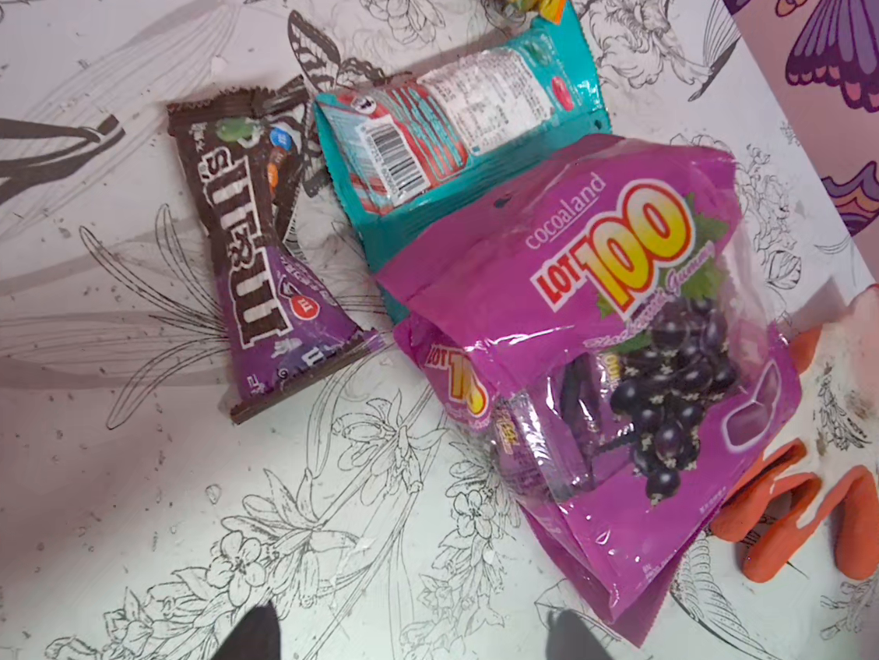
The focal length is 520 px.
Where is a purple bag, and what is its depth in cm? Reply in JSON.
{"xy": [592, 340], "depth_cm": 17.9}
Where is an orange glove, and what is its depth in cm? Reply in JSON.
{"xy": [821, 457], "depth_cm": 30.8}
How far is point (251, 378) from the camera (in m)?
0.197
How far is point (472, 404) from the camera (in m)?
0.187
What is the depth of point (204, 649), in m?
0.185
